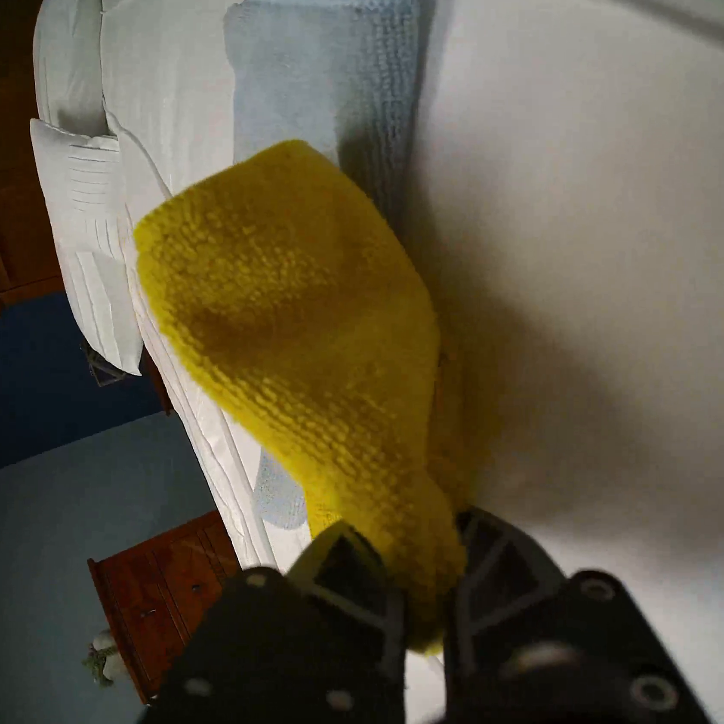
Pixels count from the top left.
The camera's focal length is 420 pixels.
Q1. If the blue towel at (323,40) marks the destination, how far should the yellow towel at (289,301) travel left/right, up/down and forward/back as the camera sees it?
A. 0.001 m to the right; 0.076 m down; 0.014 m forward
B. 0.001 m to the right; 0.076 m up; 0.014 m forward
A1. B

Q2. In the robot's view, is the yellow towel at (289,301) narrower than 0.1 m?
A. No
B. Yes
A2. B

